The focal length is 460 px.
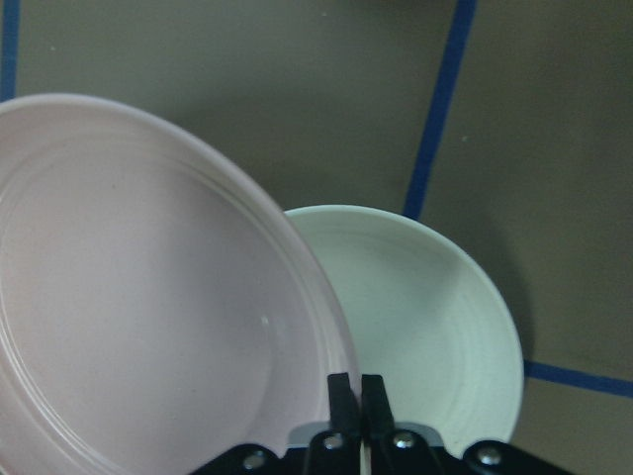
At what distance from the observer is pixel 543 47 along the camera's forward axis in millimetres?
234

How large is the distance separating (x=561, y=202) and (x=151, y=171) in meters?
0.209

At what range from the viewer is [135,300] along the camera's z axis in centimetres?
19.0

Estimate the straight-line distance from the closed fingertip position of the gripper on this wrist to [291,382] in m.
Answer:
0.035

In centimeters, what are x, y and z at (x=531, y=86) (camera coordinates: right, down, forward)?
(11.0, -7.9, 23.8)

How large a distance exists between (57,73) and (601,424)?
0.377 metres

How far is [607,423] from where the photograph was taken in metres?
0.271

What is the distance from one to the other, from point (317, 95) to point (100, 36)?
0.126 m

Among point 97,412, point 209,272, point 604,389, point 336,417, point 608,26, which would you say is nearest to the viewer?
point 336,417

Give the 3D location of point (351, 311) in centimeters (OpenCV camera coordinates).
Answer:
(1.9, 4.1, 26.4)

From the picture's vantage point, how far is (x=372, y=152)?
0.253 m

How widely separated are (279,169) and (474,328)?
0.455 feet

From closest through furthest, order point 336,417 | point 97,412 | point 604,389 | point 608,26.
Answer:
point 336,417, point 97,412, point 608,26, point 604,389

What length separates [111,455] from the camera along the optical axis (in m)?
0.208

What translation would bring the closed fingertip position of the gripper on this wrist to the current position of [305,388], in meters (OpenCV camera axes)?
(-0.018, 0.003, 0.025)

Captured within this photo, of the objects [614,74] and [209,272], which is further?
[614,74]

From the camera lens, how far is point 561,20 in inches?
9.08

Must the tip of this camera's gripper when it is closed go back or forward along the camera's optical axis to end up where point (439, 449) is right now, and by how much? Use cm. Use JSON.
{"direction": "back", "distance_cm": 4.4}

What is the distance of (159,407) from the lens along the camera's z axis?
199 mm

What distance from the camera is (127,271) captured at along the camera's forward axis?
0.187 m

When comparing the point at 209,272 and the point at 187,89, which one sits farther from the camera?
the point at 187,89

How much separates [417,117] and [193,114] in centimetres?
12.4

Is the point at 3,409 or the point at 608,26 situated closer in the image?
the point at 3,409

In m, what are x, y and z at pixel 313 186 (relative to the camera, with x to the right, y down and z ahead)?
(-0.003, -0.030, 0.259)

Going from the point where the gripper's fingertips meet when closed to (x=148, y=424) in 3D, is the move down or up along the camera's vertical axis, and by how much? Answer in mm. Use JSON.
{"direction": "down", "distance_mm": 24}

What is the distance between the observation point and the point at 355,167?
0.255 meters

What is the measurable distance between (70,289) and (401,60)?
193 mm
